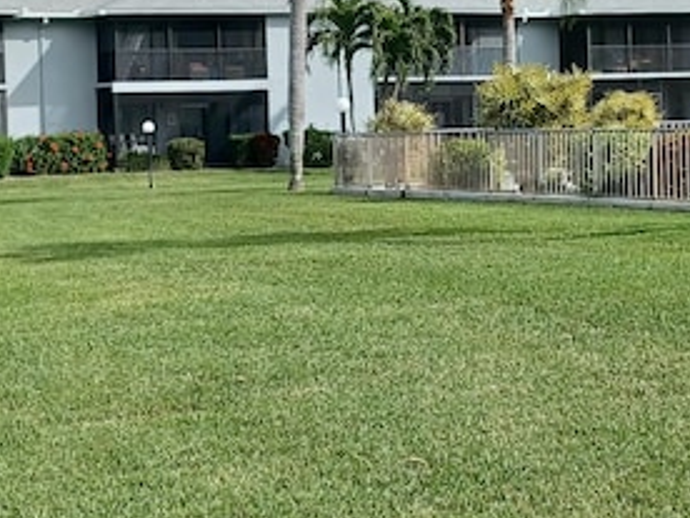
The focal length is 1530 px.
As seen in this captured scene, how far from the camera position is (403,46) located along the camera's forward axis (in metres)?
43.3

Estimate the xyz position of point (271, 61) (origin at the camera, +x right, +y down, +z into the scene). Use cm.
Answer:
(-238, -638, 4922)

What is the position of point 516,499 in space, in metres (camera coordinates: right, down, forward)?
(0.64, 0.90, 5.78)

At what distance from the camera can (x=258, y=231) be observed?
19.8 meters

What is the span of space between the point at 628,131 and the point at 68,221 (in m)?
8.77

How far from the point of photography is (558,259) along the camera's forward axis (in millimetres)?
14753

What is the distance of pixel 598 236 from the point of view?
57.7 feet

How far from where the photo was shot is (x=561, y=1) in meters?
47.2

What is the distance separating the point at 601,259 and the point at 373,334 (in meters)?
5.09

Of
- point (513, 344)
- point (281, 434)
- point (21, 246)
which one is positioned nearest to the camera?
point (281, 434)

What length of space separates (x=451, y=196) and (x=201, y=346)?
59.2 ft

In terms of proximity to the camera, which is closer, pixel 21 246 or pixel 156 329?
pixel 156 329

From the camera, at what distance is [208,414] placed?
298 inches

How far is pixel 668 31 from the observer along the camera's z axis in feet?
170

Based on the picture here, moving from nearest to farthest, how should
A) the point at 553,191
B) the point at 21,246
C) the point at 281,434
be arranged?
the point at 281,434 → the point at 21,246 → the point at 553,191

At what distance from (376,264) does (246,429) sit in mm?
7719

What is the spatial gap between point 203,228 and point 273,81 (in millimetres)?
29164

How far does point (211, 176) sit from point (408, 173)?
520 inches

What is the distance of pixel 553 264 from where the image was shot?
1428 centimetres

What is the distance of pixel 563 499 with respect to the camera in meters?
5.74

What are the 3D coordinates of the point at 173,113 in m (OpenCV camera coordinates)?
(-5.58, -4.74, 50.06)

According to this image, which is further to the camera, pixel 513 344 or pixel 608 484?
pixel 513 344

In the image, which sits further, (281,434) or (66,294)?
(66,294)
